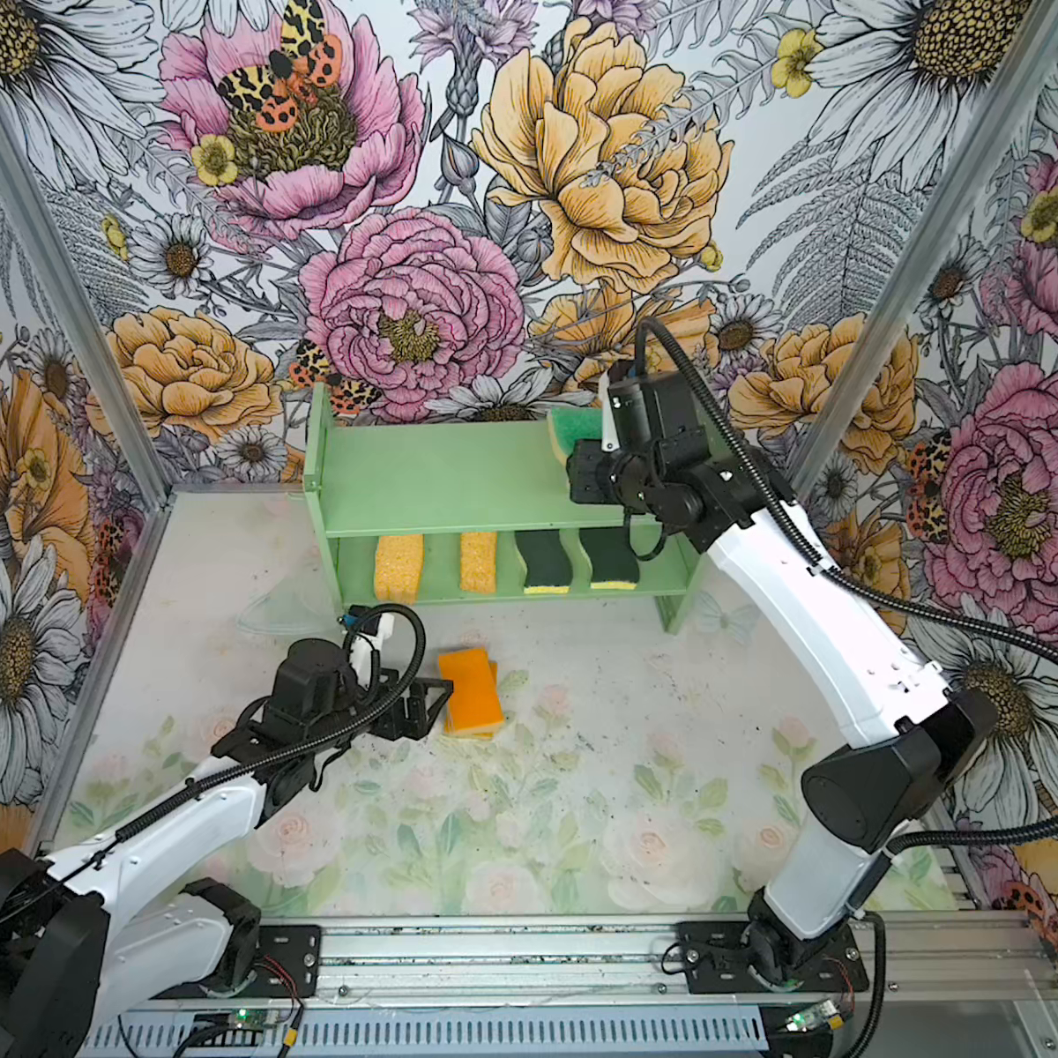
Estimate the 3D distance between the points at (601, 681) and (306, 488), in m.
0.526
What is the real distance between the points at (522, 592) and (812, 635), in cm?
47.1
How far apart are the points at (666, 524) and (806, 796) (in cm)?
24.0
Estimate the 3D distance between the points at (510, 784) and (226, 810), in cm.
43.2
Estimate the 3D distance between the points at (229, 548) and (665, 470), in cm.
81.7
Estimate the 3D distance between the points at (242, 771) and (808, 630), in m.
0.463
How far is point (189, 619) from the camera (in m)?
1.060
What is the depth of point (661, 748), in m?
0.919
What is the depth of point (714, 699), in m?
0.972
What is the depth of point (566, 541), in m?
0.993
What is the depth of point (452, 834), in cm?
84.6
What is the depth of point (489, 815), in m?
0.862
